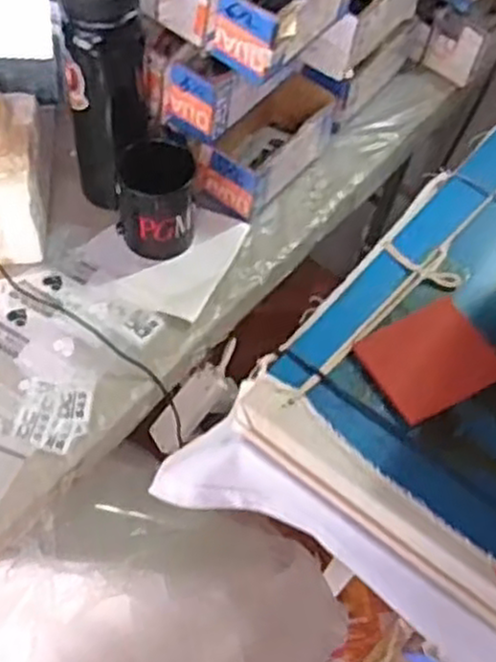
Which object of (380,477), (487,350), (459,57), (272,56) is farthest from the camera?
(459,57)

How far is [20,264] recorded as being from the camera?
814mm

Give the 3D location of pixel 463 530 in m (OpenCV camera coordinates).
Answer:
(0.147, 0.138, 0.503)

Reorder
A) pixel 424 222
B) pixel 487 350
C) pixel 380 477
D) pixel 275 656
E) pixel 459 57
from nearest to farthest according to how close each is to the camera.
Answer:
pixel 380 477
pixel 487 350
pixel 424 222
pixel 275 656
pixel 459 57

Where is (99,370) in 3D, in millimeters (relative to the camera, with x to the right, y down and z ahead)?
(-152, 42, 748)

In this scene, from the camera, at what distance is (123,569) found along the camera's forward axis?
27.35 inches

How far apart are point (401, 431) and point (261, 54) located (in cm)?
39.6

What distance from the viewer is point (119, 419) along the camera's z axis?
725 millimetres

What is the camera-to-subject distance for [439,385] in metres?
0.55

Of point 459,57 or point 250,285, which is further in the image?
point 459,57

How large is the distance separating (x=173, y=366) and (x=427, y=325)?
10.65 inches

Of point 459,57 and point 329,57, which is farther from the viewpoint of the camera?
point 459,57

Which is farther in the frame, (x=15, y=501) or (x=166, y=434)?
(x=166, y=434)

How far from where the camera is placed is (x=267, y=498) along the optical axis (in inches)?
24.41

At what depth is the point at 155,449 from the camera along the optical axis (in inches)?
35.54

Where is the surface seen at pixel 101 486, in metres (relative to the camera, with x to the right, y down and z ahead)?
(-0.189, 0.202, 0.931)

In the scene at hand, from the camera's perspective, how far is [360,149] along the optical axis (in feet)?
3.10

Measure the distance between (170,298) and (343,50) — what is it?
330 millimetres

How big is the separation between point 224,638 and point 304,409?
371 mm

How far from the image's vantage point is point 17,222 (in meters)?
0.77

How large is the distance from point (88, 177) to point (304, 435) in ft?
1.50

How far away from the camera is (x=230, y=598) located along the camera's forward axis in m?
0.79

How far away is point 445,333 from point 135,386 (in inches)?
12.30
